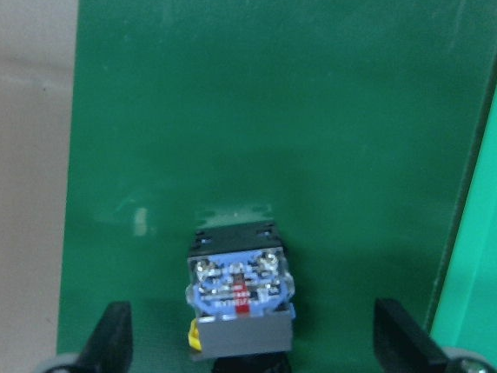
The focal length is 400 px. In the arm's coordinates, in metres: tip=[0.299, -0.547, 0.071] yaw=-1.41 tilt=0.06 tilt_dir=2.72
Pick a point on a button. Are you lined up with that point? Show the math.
Button: pixel (238, 286)
Going straight down, the gripper lands at: (251, 312)
Gap right in the image ≈ -0.005 m
Gap up in the image ≈ 0.018 m
Image right, in the arm's axes = (cos(yaw), sin(yaw)) = (cos(-1.41), sin(-1.41)) = (0.160, -0.987)
Image up, in the arm's axes = (-sin(yaw), cos(yaw)) = (0.987, 0.160)
Move = gap right · image right + gap up · image up = -0.005 · (0.160, -0.987) + 0.018 · (0.987, 0.160) = (0.017, 0.008) m
Goal = tip + move = (0.299, -0.547) + (0.017, 0.008) = (0.316, -0.539) m
Length of the move = √(0.017² + 0.008²) = 0.019 m
Lined up (within 0.02 m)? 0.019 < 0.02, so yes
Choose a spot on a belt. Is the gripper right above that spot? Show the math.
Belt: pixel (288, 86)
Going straight down, the gripper lands at: (251, 312)
Gap right in the image ≈ 0.014 m
Gap up in the image ≈ 0.088 m
Image right, in the arm's axes = (cos(yaw), sin(yaw)) = (cos(-1.41), sin(-1.41)) = (0.160, -0.987)
Image up, in the arm's axes = (-sin(yaw), cos(yaw)) = (0.987, 0.160)
Move = gap right · image right + gap up · image up = 0.014 · (0.160, -0.987) + 0.088 · (0.987, 0.160) = (0.089, 0.000) m
Goal = tip + move = (0.299, -0.547) + (0.089, 0.000) = (0.388, -0.547) m
Length of the move = √(0.089² + 0.000²) = 0.089 m
Lined up (within 0.02 m)? 0.089 ≥ 0.02, so no
